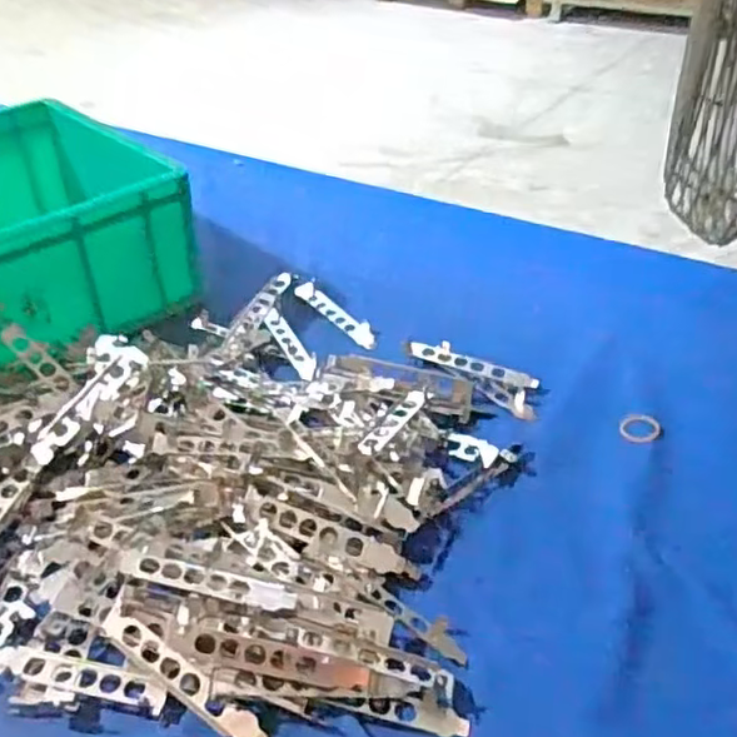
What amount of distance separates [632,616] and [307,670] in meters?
0.208

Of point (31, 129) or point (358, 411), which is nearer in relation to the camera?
point (358, 411)

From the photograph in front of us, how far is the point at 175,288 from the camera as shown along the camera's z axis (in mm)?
788

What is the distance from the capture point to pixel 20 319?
684 millimetres

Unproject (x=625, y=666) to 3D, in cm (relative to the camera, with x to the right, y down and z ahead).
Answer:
(15.4, 17.8, 47.6)

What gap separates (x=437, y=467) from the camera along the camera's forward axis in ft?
1.935

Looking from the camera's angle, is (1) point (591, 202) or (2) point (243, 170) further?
(1) point (591, 202)

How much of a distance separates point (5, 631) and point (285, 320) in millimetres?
380

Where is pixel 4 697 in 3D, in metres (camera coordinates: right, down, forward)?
(-0.217, 0.196, 0.464)

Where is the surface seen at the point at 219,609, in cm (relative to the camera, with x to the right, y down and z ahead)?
(-9.0, 14.6, 47.5)

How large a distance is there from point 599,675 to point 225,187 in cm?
77.2

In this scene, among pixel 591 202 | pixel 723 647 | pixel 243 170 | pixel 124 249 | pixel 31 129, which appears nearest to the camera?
pixel 723 647

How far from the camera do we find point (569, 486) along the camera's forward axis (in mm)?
597

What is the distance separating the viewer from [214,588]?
485 millimetres

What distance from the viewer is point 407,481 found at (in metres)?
0.572

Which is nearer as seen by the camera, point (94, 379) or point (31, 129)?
point (94, 379)

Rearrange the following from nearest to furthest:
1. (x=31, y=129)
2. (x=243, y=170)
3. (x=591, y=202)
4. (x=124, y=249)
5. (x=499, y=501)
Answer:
(x=499, y=501) < (x=124, y=249) < (x=31, y=129) < (x=243, y=170) < (x=591, y=202)

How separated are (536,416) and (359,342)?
0.618ft

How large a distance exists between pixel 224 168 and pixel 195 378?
51.8 centimetres

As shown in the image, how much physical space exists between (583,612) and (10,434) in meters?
0.439

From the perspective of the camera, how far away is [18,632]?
496 millimetres

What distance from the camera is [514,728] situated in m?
0.447

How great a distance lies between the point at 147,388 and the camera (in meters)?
0.622
